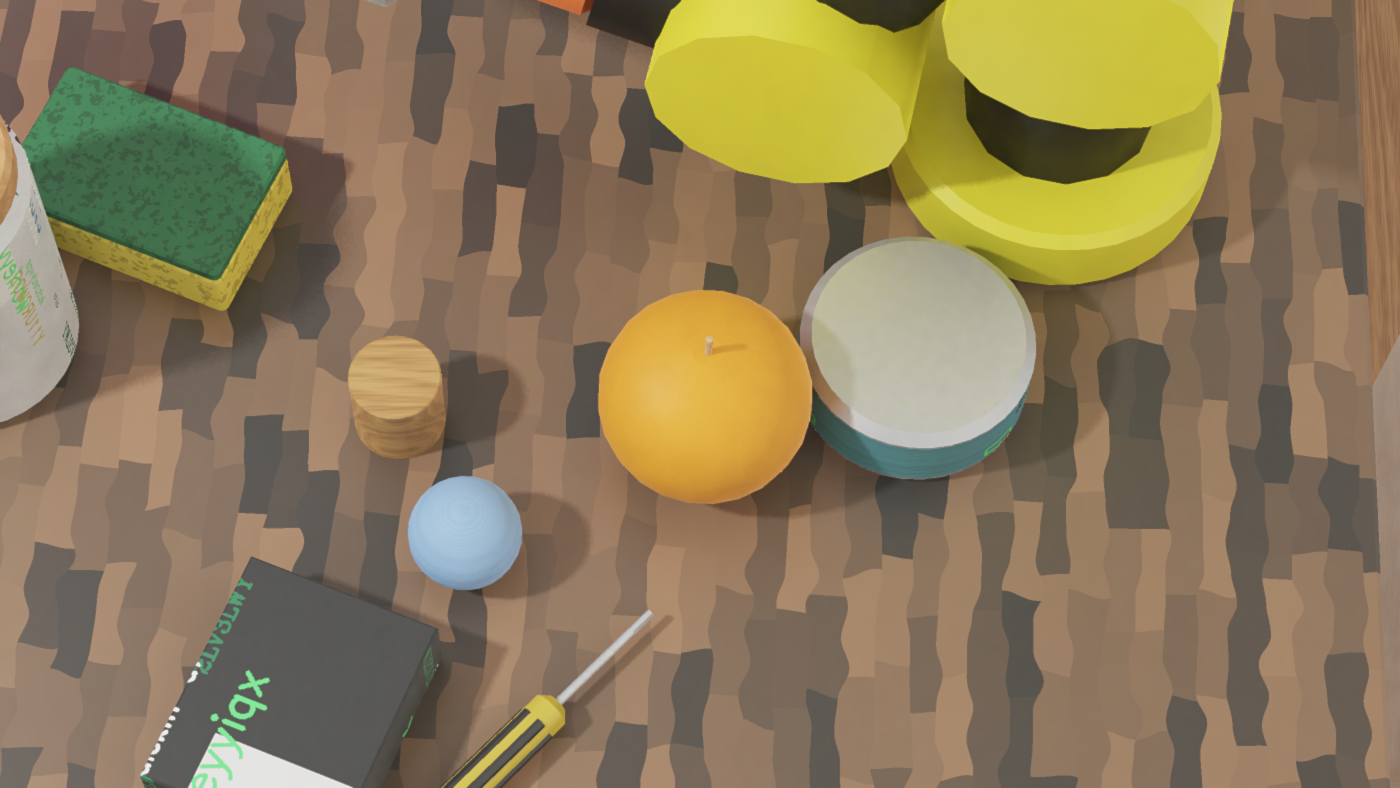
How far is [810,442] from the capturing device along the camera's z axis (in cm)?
109.9

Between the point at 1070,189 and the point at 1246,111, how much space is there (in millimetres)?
101

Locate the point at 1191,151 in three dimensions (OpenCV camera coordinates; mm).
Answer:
(182, -90, 1117)

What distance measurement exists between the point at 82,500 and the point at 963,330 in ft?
1.052

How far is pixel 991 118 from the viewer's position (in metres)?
1.095

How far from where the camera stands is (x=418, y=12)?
3.852 ft

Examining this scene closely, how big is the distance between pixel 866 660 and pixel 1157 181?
0.686 ft

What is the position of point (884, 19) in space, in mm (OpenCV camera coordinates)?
(63, -127, 1026)

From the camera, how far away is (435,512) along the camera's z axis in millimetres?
1042

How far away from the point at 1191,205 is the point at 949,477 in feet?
0.457

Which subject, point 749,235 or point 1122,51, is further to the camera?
point 749,235

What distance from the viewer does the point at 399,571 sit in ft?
3.517

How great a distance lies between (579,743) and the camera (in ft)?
3.433

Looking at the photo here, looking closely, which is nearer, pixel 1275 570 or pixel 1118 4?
pixel 1118 4

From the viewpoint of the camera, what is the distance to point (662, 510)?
1.085 m

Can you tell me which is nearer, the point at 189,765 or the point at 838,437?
the point at 189,765

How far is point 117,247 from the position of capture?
110.0cm
